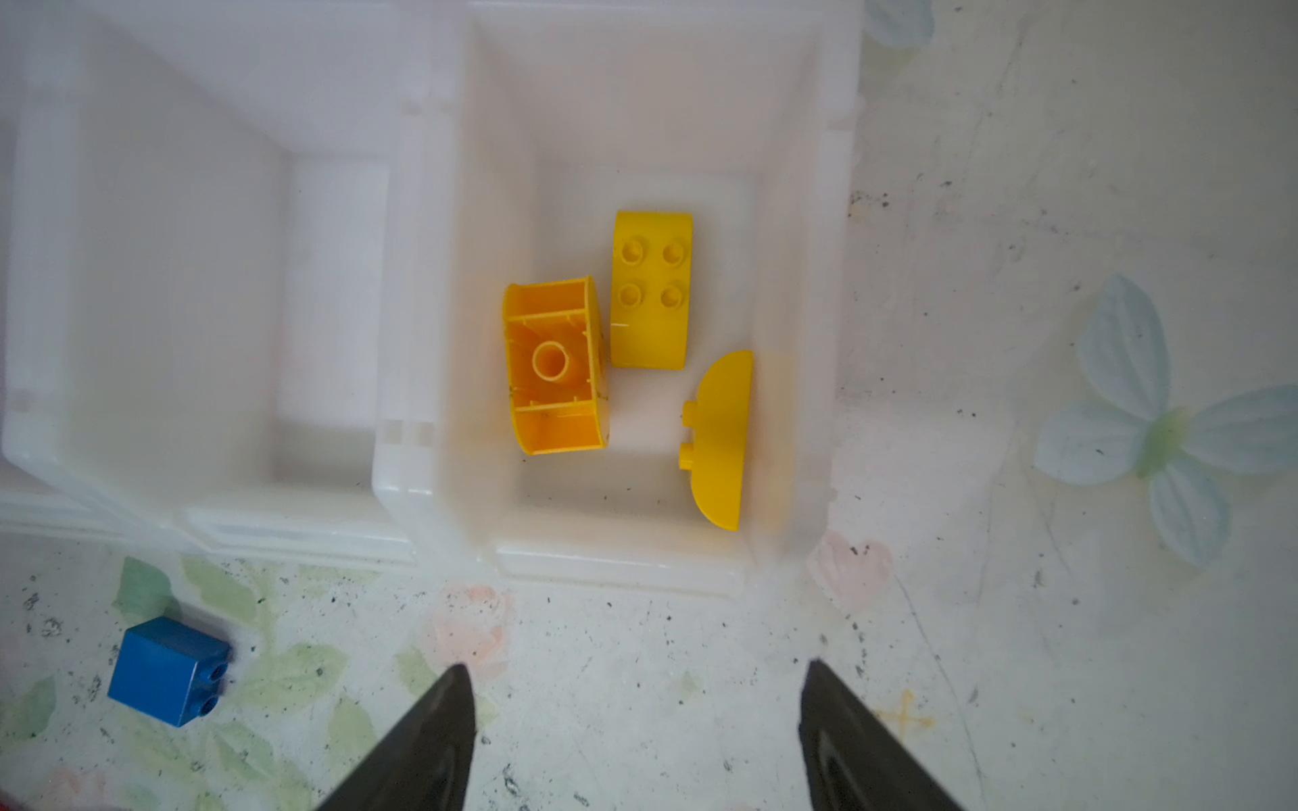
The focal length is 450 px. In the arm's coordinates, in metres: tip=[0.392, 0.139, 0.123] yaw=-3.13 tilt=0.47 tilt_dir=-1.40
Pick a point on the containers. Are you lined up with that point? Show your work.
Containers: at (618, 561)
Going straight down, the gripper lands at: (657, 567)
Offset right in the image ~ -0.015 m
Offset up in the image ~ 0.002 m
Image right, in the arm's axes = (cos(yaw), sin(yaw)) = (cos(-3.13), sin(-3.13)) = (-1.000, -0.012)
Image up, in the arm's axes = (-sin(yaw), cos(yaw)) = (0.012, -1.000)
Move = offset right * image right + offset up * image up = -0.015 * (-1.000, -0.012) + 0.002 * (0.012, -1.000) = (0.015, -0.002) m
New position = tip + move = (0.392, 0.139) + (0.015, -0.002) = (0.407, 0.137) m
Length of the move = sqrt(0.015**2 + (-0.002)**2) = 0.015 m
Lined up (within 0.02 m)? 0.015 < 0.02, so yes
